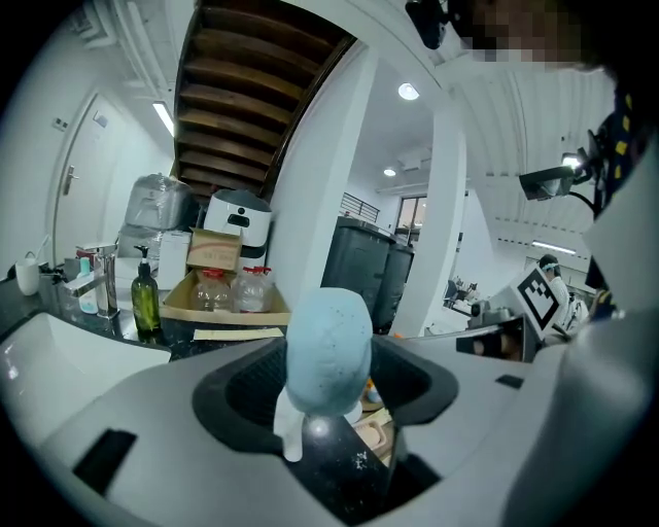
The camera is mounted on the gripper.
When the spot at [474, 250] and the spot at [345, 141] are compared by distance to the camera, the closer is the spot at [345, 141].
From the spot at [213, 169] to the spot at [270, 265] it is 1.6 meters.
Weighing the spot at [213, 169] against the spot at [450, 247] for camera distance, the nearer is the spot at [450, 247].
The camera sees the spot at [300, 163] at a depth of 1.2 meters.
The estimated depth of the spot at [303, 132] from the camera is 1.4 meters.
